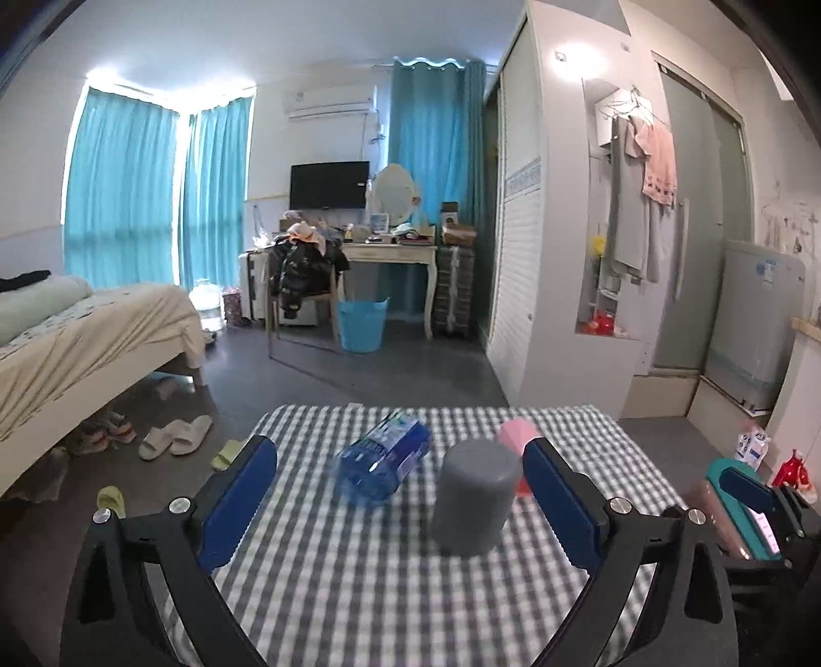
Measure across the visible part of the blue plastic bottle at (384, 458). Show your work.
Real size: about 6.0 cm
Endpoints: (361, 437), (404, 477)
Size in pixels = sqrt((404 - 361)^2 + (477 - 437)^2) = 59 px
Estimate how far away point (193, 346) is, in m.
1.37
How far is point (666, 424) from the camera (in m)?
1.26
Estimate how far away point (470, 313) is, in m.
2.52
